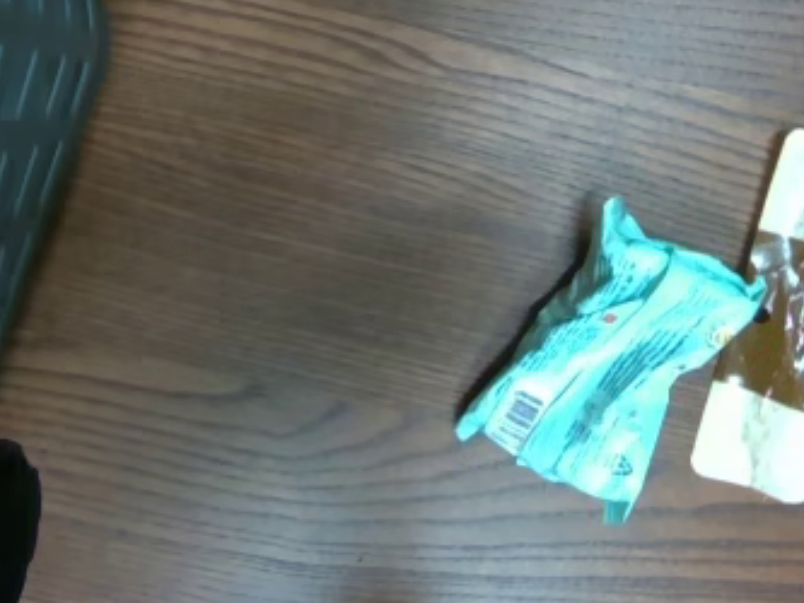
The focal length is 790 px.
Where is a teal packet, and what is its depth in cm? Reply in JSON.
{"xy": [653, 307], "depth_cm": 30.7}
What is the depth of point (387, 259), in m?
0.336
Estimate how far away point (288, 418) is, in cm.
34.5
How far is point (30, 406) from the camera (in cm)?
34.3
